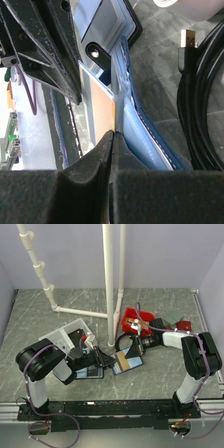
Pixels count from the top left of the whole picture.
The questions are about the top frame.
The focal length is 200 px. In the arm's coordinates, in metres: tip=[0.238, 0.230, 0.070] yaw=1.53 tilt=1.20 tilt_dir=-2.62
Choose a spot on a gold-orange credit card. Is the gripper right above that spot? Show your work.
Gold-orange credit card: pixel (99, 109)
Where the gripper would land: (169, 132)
Offset right in the picture: about -0.012 m
Offset up in the picture: about 0.020 m
Picture right, in the arm's axes = (cos(yaw), sin(yaw)) = (cos(1.53), sin(1.53)) = (0.041, 0.999)
Picture up, in the arm's axes = (-sin(yaw), cos(yaw)) = (-0.999, 0.041)
Move = offset right * picture right + offset up * picture up = -0.012 * (0.041, 0.999) + 0.020 * (-0.999, 0.041) = (-0.020, -0.011) m
Target = tip + move = (0.238, 0.230) + (-0.020, -0.011) = (0.218, 0.219) m
Length of the move = sqrt((-0.020)^2 + (-0.011)^2) = 0.023 m
Lined up (within 0.02 m)? 0.023 >= 0.02, so no
